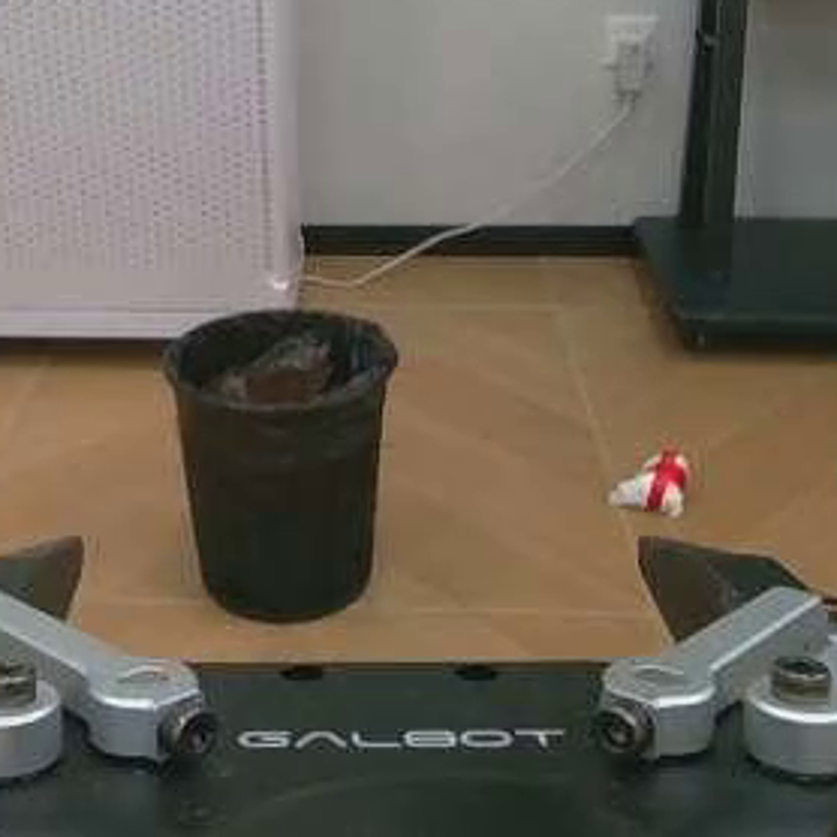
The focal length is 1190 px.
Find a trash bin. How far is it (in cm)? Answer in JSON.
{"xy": [284, 462], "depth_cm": 112.9}
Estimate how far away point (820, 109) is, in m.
2.032
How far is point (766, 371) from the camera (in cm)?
174.6
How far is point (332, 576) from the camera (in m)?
1.222
